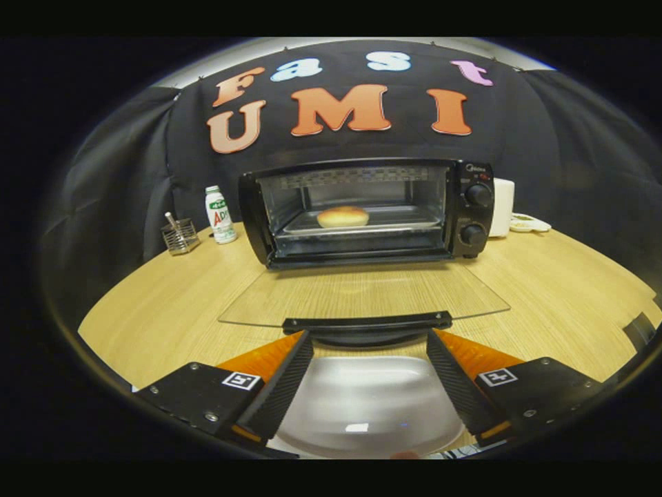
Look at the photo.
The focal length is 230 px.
**Roughly how far is point x=320, y=218 from point x=356, y=303 in the actual scene, in millimetres? Answer in a sentence.**
In the real scene, point x=320, y=218 and point x=356, y=303 are separated by 164 mm, point to point.

**Point x=320, y=218 closer than 300 mm to the lens? Yes or no?**
No.

**What depth would a depth sensor at the camera report for point x=356, y=303, in millimetres? Answer in a sentence.**
The estimated depth of point x=356, y=303 from the camera is 271 mm.

**Point x=225, y=395 — depth, in millimetres? Answer in a sentence.**
In camera coordinates, point x=225, y=395 has a depth of 62 mm.

